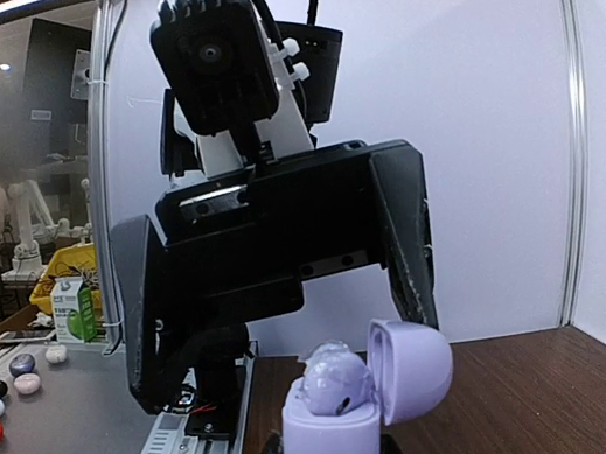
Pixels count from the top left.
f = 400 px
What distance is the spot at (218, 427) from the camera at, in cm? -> Somewhere near 46.6cm.
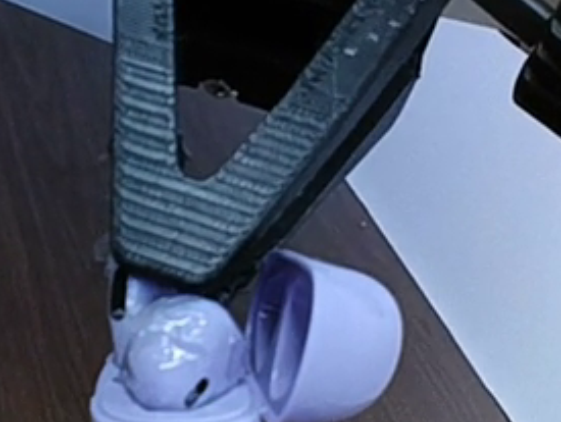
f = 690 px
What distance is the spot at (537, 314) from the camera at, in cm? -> Somewhere near 67.6cm.
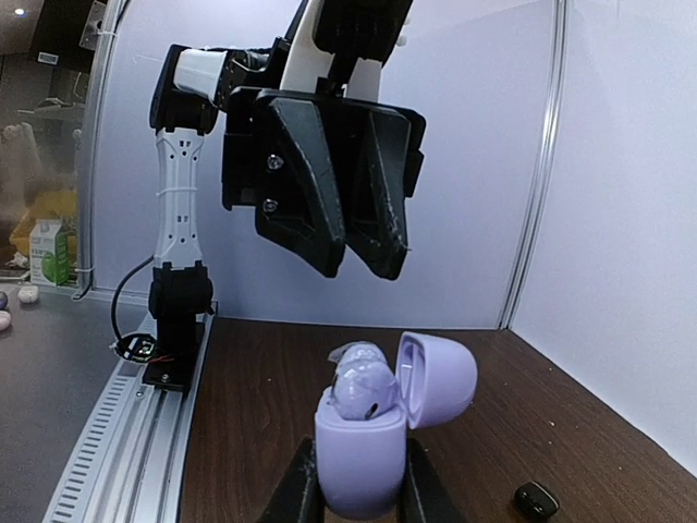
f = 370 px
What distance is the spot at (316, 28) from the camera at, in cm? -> Somewhere near 13.1cm.
